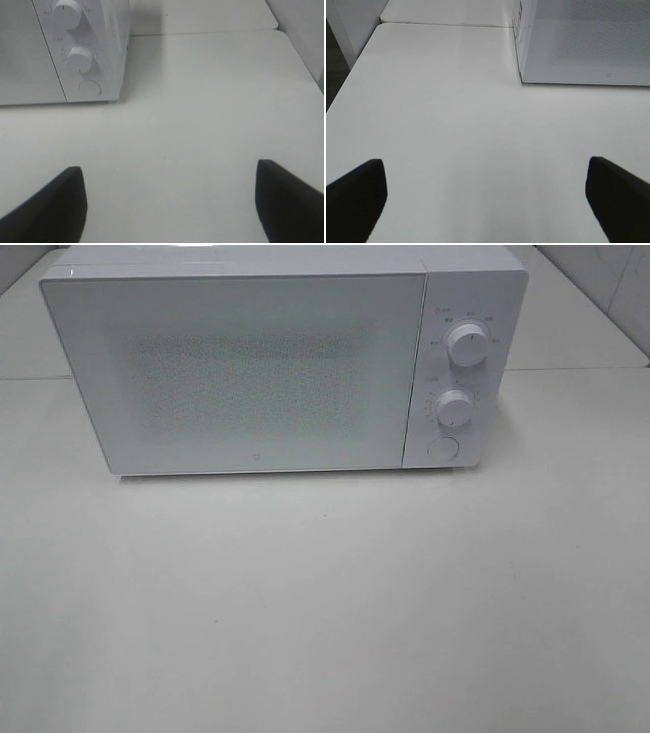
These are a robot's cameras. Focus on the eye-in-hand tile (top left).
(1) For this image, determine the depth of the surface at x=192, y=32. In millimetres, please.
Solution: approx. 688 mm
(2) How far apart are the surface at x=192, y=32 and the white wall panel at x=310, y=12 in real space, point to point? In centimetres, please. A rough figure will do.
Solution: approx. 24 cm
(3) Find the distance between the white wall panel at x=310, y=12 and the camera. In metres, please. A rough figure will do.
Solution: approx. 0.57 m
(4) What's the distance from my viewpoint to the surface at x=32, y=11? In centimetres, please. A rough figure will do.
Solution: approx. 40 cm
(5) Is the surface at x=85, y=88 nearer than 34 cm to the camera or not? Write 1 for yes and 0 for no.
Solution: 0
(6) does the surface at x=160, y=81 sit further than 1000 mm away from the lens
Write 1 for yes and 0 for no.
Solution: 0
